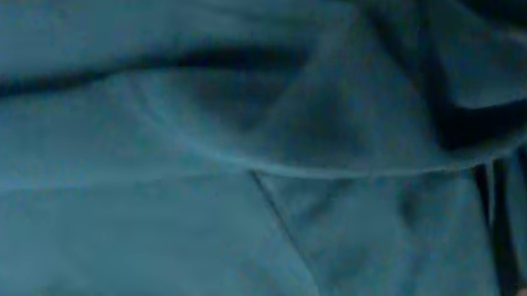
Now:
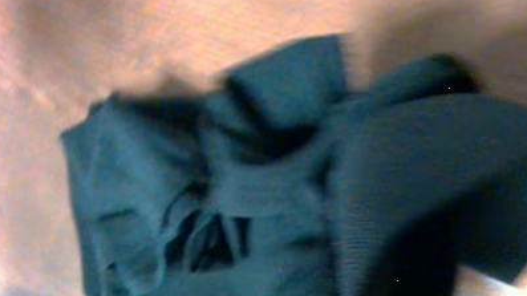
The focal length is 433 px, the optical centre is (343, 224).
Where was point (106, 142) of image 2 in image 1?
out of view
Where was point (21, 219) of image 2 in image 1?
out of view
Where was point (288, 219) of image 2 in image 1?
[159, 149]
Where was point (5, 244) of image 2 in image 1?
out of view
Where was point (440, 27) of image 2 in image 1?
out of view
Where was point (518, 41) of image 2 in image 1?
out of view
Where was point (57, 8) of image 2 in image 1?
out of view
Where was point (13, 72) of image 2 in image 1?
out of view
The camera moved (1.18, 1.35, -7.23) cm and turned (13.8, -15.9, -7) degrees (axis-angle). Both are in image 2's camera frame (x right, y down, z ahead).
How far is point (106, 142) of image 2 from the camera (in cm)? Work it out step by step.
Same point in image 1: out of view, so can't triangulate
Estimated depth ≈ 34.9 cm
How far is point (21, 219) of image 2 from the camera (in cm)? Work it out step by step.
Same point in image 1: out of view, so can't triangulate
Estimated depth ≈ 44.2 cm
